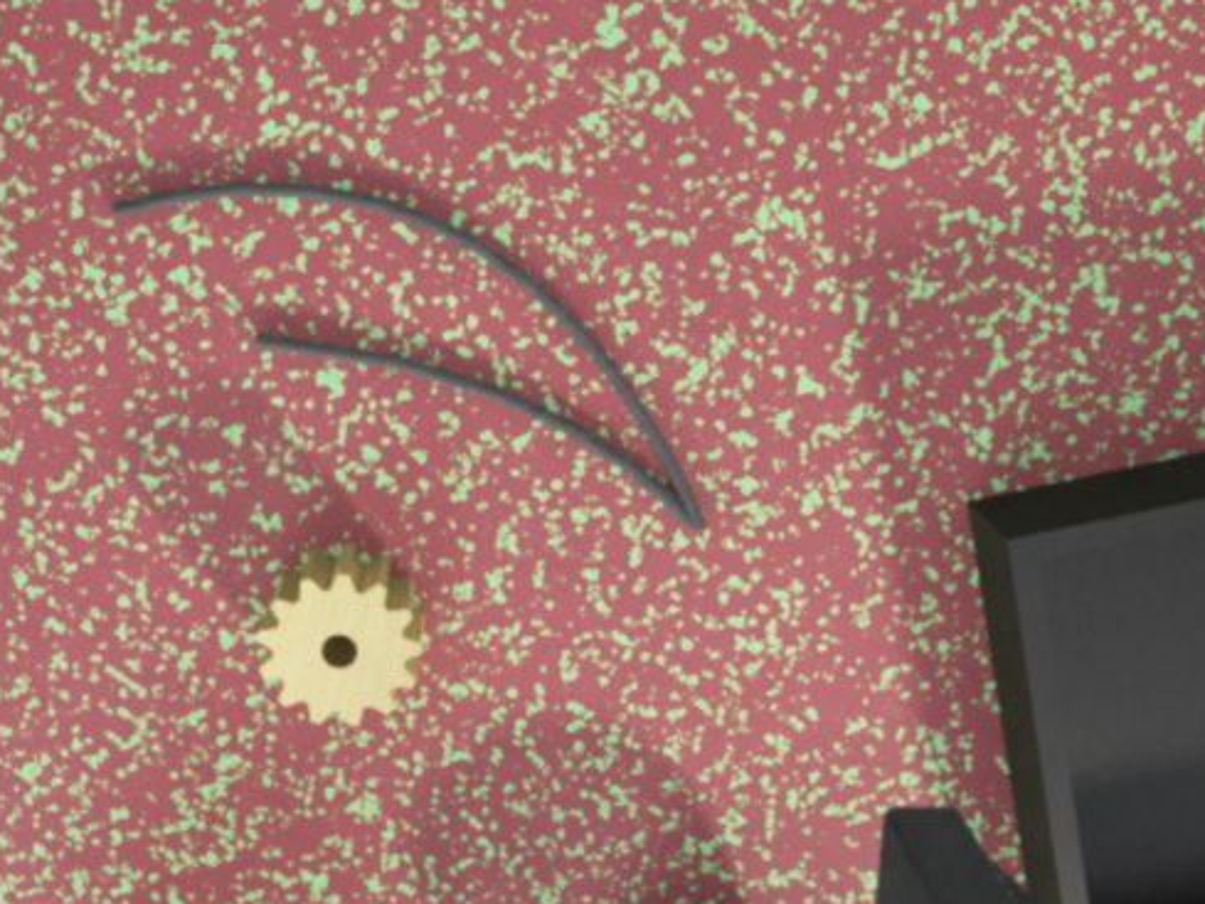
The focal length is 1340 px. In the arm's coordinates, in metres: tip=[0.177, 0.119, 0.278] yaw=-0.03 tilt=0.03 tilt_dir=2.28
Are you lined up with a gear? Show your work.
Gear: pixel (341, 609)
Going straight down, the gripper lands at: (450, 337)
Error right in the image ≈ -0.028 m
Error up in the image ≈ -0.067 m
Image right, in the arm's axes = (cos(yaw), sin(yaw)) = (cos(-0.03), sin(-0.03)) = (1.000, -0.030)
Image up, in the arm's axes = (-sin(yaw), cos(yaw)) = (0.030, 1.000)
Move = error right * image right + error up * image up = -0.028 * (1.000, -0.030) + (-0.067) * (0.030, 1.000) = (-0.030, -0.066) m
Goal = tip + move = (0.177, 0.119) + (-0.030, -0.066) = (0.147, 0.053) m
Distance to move = sqrt((-0.030)^2 + (-0.066)^2) = 0.072 m
Lined up (within 0.02 m)? 0.072 >= 0.02, so no
